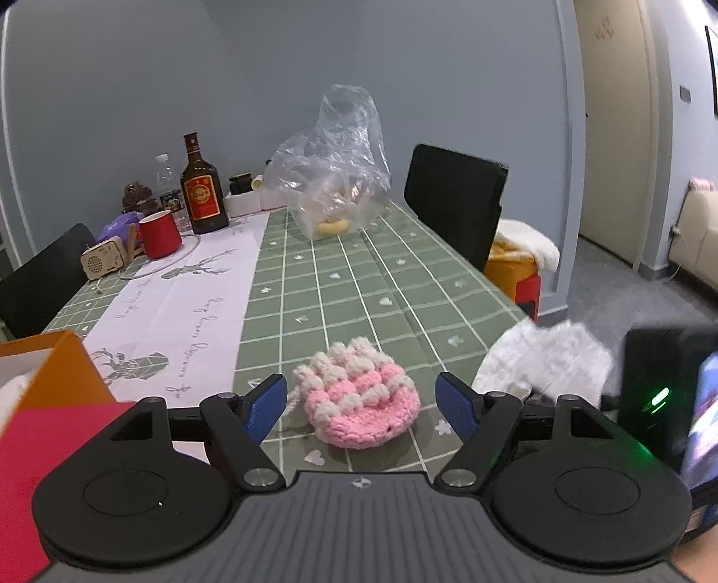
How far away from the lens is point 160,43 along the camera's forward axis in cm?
61.1

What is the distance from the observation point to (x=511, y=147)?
970 mm

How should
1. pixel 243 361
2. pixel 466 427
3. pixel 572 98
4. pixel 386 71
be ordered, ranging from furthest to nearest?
pixel 572 98, pixel 386 71, pixel 243 361, pixel 466 427

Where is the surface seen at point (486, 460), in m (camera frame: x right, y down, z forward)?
(0.028, 0.037, 0.064)

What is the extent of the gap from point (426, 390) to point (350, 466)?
8.9 cm

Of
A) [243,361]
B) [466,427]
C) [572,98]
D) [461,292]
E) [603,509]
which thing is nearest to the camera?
[603,509]

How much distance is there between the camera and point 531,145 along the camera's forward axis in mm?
976

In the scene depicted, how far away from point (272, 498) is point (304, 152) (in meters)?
0.688

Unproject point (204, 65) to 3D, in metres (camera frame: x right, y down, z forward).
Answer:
(-0.413, -0.608, 0.681)

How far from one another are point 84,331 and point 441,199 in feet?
2.247

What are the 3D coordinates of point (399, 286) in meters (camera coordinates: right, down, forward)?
(0.049, -0.006, 0.409)

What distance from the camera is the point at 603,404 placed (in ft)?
0.541

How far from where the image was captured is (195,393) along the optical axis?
0.281 metres

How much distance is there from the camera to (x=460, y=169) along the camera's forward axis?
55.5 cm

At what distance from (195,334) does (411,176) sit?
62.1cm

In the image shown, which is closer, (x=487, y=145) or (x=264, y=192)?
(x=264, y=192)

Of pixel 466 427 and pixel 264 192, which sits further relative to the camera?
pixel 264 192

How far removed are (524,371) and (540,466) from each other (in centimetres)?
19.5

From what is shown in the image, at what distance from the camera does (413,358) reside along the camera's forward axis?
29.5 centimetres

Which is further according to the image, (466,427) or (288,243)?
(288,243)

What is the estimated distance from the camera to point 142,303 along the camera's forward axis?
0.461 m

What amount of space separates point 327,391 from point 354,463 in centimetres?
5.6

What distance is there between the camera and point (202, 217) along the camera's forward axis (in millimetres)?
721
